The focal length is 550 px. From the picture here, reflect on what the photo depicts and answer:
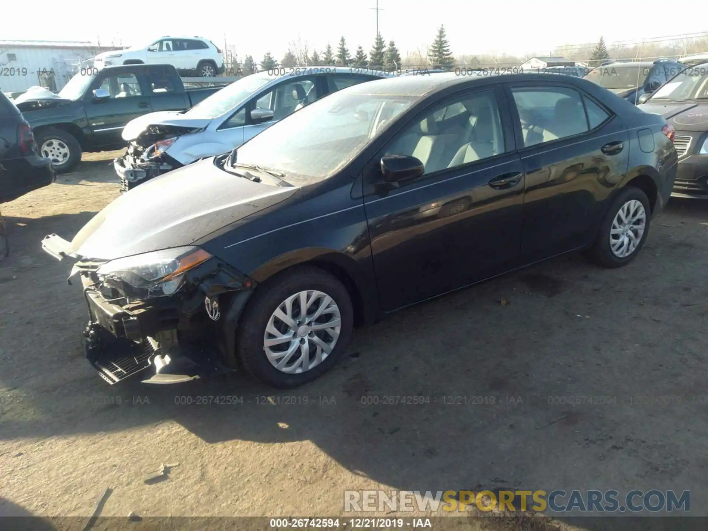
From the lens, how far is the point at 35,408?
3.24 m

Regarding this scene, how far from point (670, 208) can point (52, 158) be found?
10.2 m

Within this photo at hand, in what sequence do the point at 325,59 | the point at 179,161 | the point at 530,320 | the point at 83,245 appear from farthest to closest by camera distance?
the point at 325,59 > the point at 179,161 > the point at 530,320 > the point at 83,245

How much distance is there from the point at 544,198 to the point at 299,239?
199cm

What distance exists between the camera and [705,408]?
3035 millimetres

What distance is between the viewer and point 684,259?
512cm

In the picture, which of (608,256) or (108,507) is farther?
(608,256)

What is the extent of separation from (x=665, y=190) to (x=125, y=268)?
458cm

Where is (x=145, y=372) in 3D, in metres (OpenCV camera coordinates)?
(-1.19, 0.61, 3.13)

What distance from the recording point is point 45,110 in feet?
33.1

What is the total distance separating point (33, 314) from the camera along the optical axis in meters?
4.38

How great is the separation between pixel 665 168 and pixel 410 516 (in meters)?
4.05

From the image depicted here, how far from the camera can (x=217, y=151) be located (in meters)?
6.96

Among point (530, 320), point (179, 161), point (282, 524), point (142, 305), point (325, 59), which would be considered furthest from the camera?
point (325, 59)

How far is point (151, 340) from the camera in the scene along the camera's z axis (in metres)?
3.04

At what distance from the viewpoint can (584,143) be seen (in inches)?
168

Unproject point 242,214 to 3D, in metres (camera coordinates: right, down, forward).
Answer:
(-0.64, -0.29, 3.13)

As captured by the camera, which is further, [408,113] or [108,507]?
[408,113]

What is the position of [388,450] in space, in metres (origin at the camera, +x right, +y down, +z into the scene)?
(0.18, 0.95, 2.81)

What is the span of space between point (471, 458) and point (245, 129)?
5.58 m

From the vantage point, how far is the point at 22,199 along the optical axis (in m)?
8.40

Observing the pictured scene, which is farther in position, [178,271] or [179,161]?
[179,161]

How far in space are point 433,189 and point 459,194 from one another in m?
0.20
